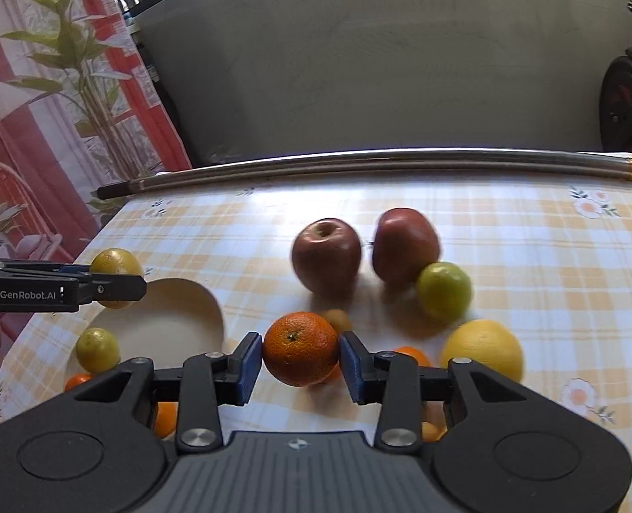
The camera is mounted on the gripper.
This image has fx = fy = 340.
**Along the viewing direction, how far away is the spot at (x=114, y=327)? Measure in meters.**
0.319 meters

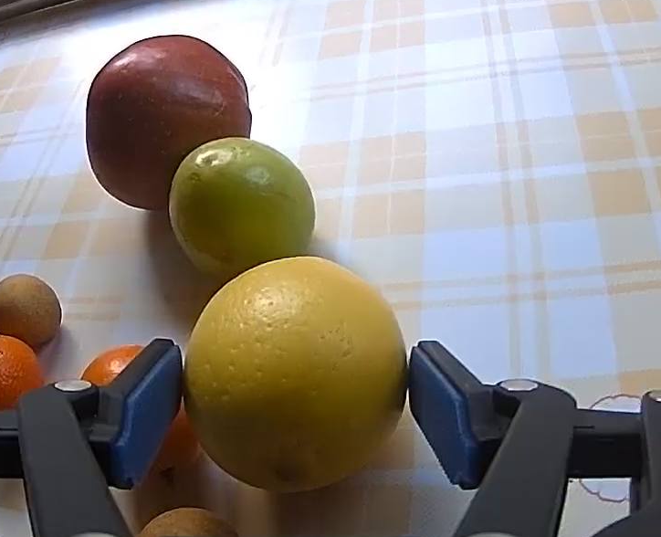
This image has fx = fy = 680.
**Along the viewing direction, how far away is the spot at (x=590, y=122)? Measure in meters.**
0.232 meters

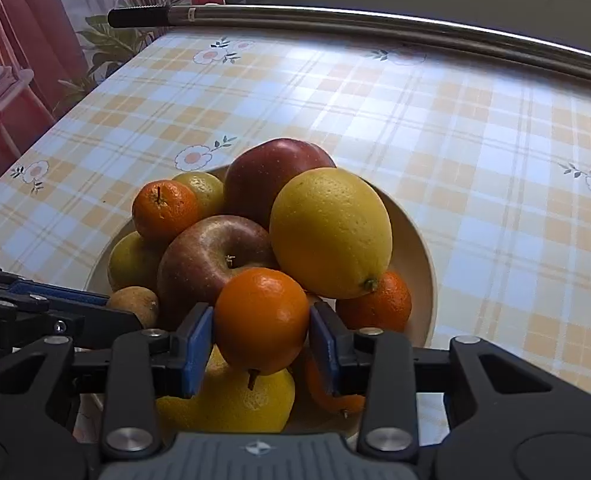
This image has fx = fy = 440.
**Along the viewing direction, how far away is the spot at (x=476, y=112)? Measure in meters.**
0.335 meters

